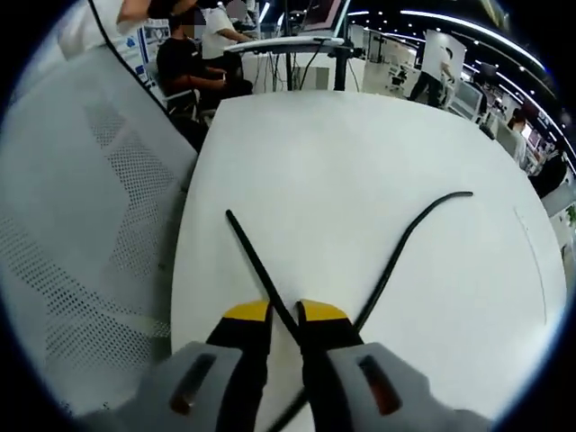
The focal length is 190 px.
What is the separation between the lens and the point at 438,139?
0.277m

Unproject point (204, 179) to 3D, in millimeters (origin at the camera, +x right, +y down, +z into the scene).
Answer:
(-98, -43, 205)

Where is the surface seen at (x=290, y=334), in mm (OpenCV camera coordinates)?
(1, 79, 109)

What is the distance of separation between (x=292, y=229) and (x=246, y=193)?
0.063 meters

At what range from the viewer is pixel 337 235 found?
156 millimetres

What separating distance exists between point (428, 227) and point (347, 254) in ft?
0.328

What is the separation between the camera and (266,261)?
0.472 ft

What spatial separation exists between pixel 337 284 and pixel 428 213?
5.31 inches

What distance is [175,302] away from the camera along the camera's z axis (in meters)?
0.121

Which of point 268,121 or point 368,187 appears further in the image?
point 268,121

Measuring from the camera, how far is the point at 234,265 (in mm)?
142

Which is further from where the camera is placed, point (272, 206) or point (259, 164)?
point (259, 164)

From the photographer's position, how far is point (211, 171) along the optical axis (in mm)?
213

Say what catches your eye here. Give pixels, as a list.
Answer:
- black cable (251, 253)

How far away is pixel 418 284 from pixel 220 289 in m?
0.161

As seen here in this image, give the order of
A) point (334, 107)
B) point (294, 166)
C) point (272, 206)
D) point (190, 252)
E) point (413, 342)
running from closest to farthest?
point (413, 342) → point (190, 252) → point (272, 206) → point (294, 166) → point (334, 107)

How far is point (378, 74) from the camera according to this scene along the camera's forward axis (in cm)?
320.6

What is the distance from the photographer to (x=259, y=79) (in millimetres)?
1427
